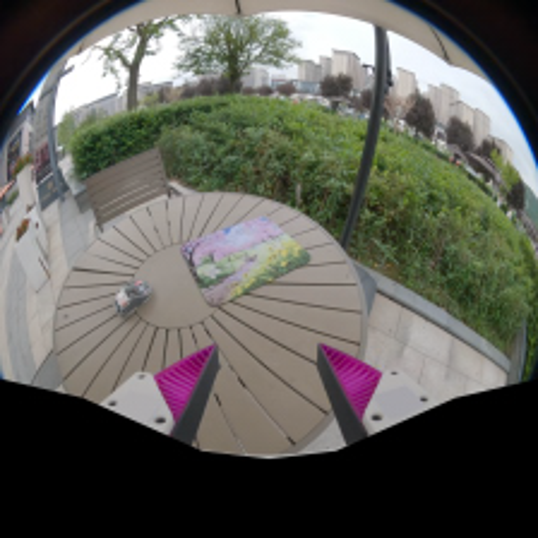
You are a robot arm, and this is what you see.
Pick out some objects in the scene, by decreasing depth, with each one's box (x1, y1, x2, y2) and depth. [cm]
- tree: [257, 84, 274, 96]; 395.4 cm
- brown slatted chair: [86, 149, 178, 233]; 94.7 cm
- colorful floral placemat: [180, 216, 310, 307]; 48.0 cm

